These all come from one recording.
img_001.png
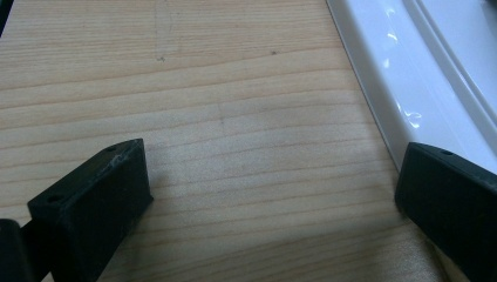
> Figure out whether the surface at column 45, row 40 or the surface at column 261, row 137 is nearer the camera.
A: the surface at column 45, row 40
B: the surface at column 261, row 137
B
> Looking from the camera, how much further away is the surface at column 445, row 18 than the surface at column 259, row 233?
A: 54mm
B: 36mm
B
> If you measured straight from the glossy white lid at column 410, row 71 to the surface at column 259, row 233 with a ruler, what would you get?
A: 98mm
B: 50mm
A
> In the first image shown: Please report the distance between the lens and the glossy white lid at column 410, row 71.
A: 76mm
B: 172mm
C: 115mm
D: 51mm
C
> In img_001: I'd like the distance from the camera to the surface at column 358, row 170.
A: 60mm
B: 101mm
B
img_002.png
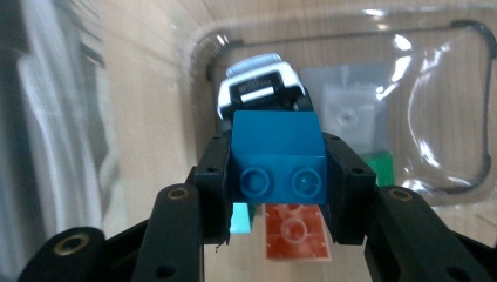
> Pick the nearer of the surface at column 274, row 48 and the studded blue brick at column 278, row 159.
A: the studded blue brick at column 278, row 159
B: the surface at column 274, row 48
A
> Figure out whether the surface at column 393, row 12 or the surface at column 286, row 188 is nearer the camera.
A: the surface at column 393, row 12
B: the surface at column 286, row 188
B
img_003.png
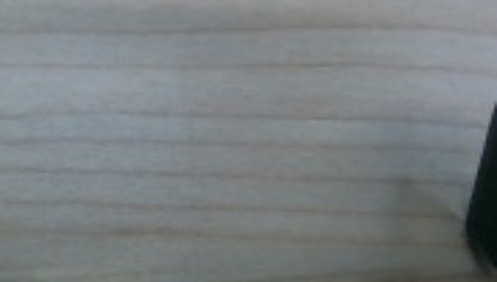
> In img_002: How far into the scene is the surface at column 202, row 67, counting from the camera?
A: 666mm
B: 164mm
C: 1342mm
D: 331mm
B
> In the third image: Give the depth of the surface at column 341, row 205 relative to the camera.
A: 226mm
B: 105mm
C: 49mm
B
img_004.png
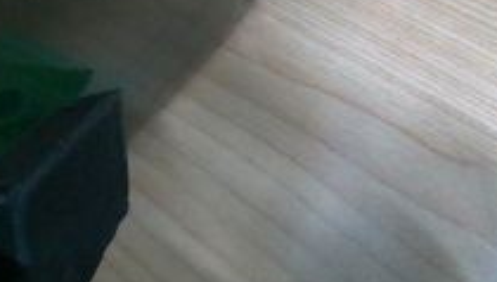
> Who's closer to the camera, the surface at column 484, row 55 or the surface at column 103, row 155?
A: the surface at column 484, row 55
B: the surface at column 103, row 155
B
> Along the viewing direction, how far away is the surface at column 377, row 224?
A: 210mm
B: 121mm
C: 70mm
B
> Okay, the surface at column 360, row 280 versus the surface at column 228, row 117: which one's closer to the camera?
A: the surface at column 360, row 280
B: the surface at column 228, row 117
A
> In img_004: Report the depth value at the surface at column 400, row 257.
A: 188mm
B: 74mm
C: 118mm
C
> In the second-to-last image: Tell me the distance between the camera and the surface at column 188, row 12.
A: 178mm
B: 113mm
B
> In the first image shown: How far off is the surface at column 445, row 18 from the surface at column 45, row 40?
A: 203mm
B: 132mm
A
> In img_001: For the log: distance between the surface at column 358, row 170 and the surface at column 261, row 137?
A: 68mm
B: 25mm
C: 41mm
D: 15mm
C
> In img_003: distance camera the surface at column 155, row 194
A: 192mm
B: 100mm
B
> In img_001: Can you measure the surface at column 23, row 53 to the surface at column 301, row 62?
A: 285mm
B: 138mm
B
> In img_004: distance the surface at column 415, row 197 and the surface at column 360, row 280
25mm
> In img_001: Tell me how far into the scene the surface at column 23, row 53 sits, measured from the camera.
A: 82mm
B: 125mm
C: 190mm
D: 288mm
B
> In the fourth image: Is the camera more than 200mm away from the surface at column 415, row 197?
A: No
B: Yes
A
